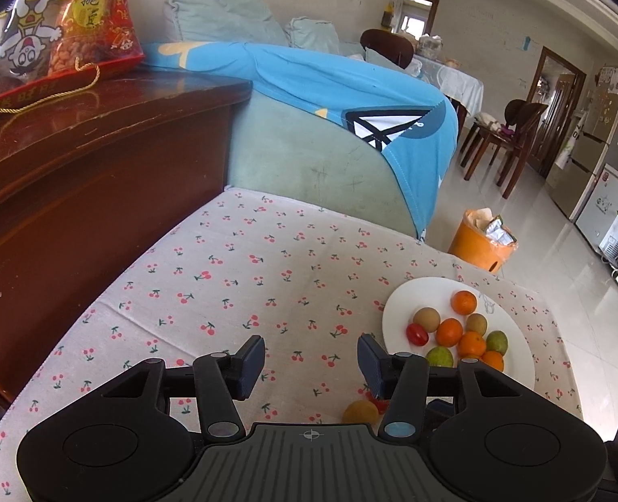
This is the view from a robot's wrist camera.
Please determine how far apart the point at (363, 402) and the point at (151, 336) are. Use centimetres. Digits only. 18.8
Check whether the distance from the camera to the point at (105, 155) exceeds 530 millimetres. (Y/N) N
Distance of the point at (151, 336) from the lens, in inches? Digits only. 9.1
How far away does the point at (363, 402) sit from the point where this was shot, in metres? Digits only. 0.210
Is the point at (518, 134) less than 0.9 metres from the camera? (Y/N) N
